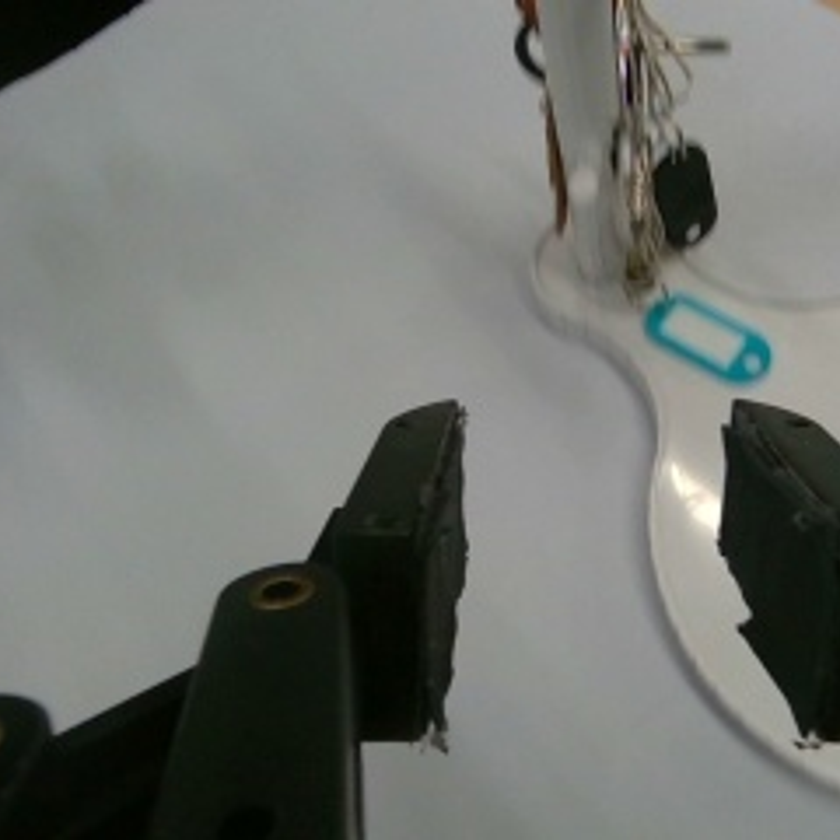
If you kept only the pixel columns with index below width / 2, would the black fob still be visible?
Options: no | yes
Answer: no
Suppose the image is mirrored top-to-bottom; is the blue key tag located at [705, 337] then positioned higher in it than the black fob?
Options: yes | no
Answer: yes
